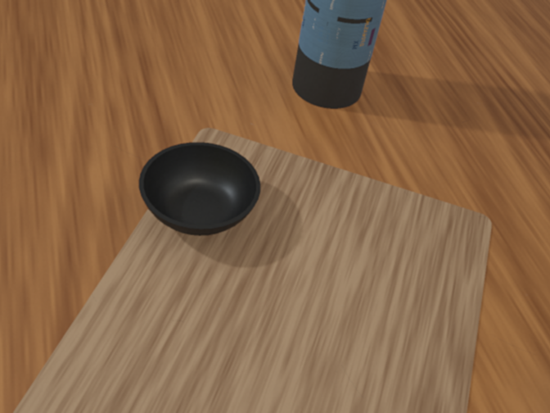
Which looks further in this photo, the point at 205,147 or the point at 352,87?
the point at 352,87

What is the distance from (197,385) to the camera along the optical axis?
357 millimetres

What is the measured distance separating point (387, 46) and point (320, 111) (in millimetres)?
127

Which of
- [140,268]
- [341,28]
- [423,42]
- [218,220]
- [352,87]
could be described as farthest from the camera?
[423,42]

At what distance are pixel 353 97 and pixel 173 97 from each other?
5.75 inches

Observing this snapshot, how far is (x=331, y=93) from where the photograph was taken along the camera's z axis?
20.73 inches

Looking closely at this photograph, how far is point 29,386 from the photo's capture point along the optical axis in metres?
0.346

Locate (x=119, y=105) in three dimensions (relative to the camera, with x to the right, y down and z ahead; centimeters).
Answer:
(-12.0, -7.8, 50.9)

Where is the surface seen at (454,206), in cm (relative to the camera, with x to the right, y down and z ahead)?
(13.1, 0.0, 47.6)

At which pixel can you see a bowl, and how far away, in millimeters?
[199, 188], 452 millimeters

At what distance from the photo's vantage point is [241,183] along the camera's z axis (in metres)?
0.446

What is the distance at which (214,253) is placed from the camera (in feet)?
1.377

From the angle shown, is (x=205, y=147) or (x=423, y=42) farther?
(x=423, y=42)

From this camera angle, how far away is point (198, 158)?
45.2 cm

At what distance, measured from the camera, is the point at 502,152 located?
526 millimetres

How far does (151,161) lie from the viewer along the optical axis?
432 millimetres

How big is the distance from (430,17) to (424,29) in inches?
1.05

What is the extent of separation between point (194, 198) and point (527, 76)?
350mm
